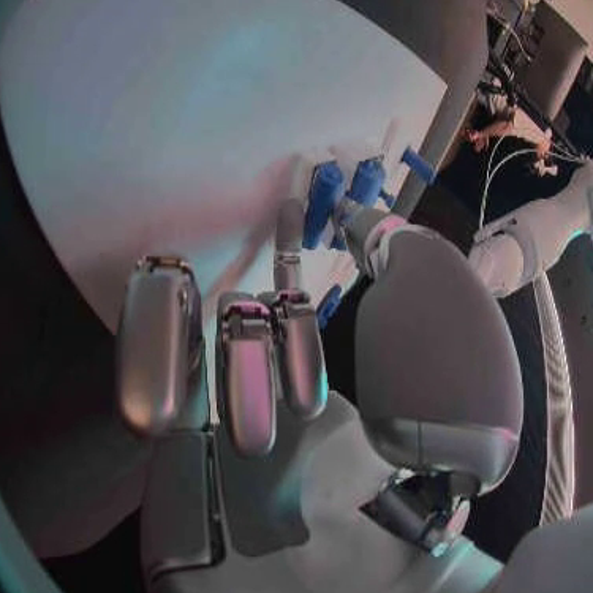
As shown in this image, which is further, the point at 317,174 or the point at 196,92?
the point at 317,174

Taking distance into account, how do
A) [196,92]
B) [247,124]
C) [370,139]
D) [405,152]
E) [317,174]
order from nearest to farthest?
[196,92], [247,124], [317,174], [370,139], [405,152]

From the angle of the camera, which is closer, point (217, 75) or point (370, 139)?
point (217, 75)

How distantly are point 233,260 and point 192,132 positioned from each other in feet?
0.216

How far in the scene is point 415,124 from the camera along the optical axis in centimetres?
18.7

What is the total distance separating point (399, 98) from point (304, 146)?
0.112 m

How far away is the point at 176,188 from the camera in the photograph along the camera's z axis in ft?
0.232

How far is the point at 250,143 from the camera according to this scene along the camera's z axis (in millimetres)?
82

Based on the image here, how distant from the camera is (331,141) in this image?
0.386 feet

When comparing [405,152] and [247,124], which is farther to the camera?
[405,152]

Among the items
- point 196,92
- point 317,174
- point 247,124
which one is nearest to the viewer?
point 196,92

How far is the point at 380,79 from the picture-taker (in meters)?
0.107

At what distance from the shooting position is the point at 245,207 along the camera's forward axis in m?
0.104

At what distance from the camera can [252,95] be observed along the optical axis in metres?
0.068

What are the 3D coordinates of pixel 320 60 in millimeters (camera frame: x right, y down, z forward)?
(9, -88, 75)

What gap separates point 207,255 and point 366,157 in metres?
0.108

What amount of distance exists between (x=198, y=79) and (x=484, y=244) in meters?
0.401

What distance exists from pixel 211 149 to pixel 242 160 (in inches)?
0.67

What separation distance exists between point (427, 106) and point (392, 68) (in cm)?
13.3

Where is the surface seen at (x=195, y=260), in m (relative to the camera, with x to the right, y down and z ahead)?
(-0.050, -0.013, 0.099)

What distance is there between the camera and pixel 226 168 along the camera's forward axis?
8.2 centimetres

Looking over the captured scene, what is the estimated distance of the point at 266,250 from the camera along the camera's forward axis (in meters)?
0.141

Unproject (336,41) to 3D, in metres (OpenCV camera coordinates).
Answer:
(0.016, -0.098, 0.072)
